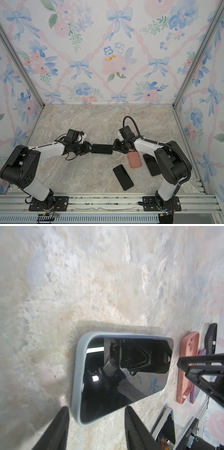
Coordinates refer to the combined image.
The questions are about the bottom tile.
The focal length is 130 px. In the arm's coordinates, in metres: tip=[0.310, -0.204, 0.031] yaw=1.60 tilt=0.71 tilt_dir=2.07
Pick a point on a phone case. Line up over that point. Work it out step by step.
Phone case: at (76, 373)
Going straight down, the gripper lands at: (88, 407)
Offset right in the picture: about -0.007 m
Offset up in the picture: about 0.027 m
Picture right, in the arm's axes = (cos(yaw), sin(yaw)) = (cos(1.60), sin(1.60)) = (-0.029, 1.000)
Picture up, in the arm's axes = (-sin(yaw), cos(yaw)) = (-1.000, -0.029)
Move = offset right * picture right + offset up * picture up = -0.007 * (-0.029, 1.000) + 0.027 * (-1.000, -0.029) = (-0.027, -0.008) m
Goal = tip + move = (0.310, -0.204) + (-0.027, -0.008) = (0.283, -0.212) m
Length of the move = sqrt((-0.027)^2 + (-0.008)^2) = 0.028 m
Already lined up (within 0.02 m)? 0.028 >= 0.02, so no
